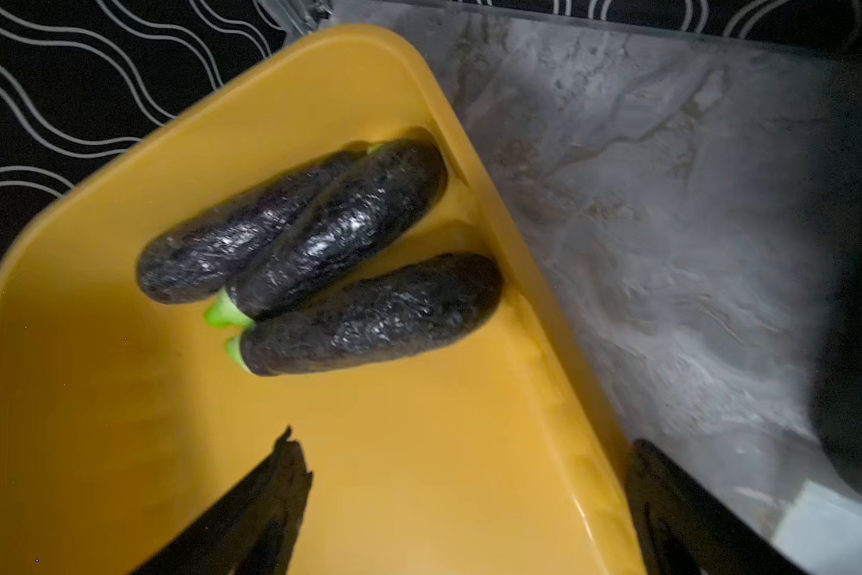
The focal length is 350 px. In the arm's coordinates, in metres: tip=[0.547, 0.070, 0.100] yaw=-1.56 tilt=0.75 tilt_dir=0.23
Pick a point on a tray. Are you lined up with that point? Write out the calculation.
Tray: pixel (137, 403)
Spot straight below the gripper: (499, 419)
Error right in the image ≈ -0.201 m
Error up in the image ≈ 0.006 m
Image right, in the arm's axes = (cos(yaw), sin(yaw)) = (cos(-1.56), sin(-1.56)) = (0.011, -1.000)
Image up, in the arm's axes = (-sin(yaw), cos(yaw)) = (1.000, 0.011)
Move = error right * image right + error up * image up = -0.201 * (0.011, -1.000) + 0.006 * (1.000, 0.011) = (0.004, 0.201) m
Goal = tip + move = (0.547, 0.070) + (0.004, 0.201) = (0.551, 0.271) m
Distance to move = sqrt(0.004^2 + 0.201^2) = 0.201 m
Lined up (within 0.02 m)? 0.201 >= 0.02, so no
